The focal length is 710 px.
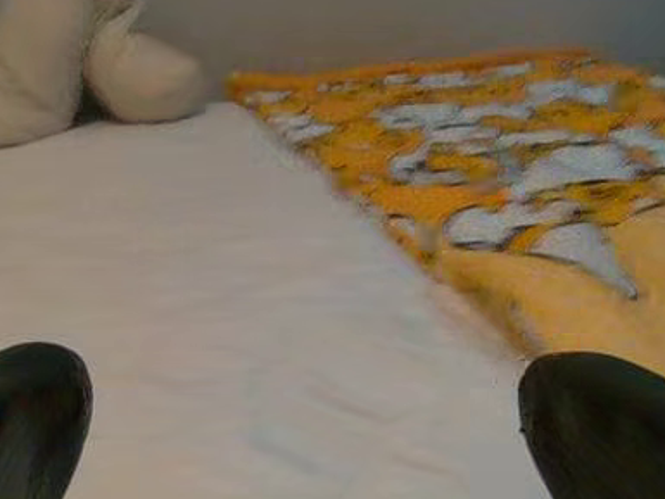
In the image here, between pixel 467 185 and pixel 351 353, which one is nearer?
pixel 351 353

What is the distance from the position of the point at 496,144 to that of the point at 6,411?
964mm

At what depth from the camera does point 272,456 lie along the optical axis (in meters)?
0.424

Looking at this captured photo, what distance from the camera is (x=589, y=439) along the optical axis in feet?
0.299

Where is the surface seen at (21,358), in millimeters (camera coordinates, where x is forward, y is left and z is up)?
(91, 42, -15)

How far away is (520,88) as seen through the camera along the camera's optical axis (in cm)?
131.3

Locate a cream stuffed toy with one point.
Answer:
(50, 49)

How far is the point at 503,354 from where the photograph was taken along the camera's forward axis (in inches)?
20.93

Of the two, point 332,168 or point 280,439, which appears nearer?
point 280,439

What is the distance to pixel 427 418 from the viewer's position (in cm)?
46.1

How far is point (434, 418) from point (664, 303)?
226mm

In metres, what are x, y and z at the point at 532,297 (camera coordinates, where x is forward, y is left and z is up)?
(0.519, -0.140, -0.035)

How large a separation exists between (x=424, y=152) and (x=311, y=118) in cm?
27.5

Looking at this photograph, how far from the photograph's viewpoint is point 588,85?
1.309 meters

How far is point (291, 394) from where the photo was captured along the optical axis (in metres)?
0.484

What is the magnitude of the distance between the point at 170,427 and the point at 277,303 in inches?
7.23

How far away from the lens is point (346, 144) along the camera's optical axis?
101.5 cm

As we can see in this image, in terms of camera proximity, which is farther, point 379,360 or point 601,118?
point 601,118
